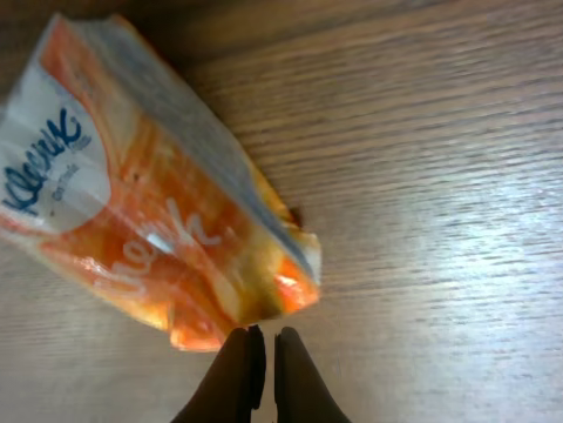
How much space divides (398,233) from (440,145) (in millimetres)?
27

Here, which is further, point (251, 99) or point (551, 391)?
point (551, 391)

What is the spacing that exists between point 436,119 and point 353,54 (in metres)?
0.026

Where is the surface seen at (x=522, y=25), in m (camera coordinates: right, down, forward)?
(0.053, -0.041, 0.087)

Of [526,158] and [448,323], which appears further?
[448,323]

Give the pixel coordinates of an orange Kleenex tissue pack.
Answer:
(134, 200)

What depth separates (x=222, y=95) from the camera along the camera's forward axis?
96 mm

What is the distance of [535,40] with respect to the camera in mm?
88

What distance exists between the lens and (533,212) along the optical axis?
10.7 cm

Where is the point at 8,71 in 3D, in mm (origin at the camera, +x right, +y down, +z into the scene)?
(-71, -37, 94)

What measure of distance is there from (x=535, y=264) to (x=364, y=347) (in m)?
0.058

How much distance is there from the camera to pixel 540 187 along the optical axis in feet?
0.341

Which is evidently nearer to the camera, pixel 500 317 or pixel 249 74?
pixel 249 74

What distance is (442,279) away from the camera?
119mm

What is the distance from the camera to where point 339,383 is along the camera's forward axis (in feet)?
0.469

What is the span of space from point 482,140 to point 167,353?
125 mm

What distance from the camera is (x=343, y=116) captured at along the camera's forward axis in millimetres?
97

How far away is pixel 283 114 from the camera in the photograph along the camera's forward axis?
3.83 inches
